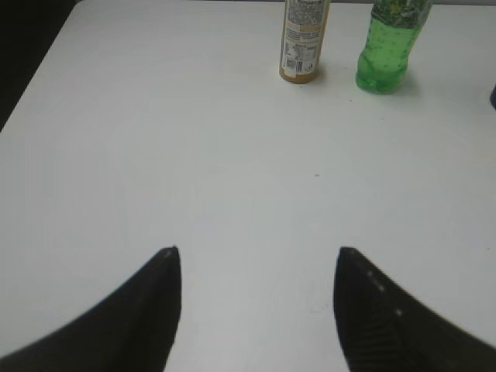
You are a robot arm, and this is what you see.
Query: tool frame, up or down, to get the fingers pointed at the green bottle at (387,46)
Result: Go up.
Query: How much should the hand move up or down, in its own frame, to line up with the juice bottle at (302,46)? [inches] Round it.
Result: Go 2 inches up.
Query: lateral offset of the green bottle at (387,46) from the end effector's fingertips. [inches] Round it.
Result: 6 inches right, roughly.
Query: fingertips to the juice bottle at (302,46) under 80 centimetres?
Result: Yep.
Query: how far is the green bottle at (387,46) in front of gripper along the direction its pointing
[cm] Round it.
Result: It's 37 centimetres.
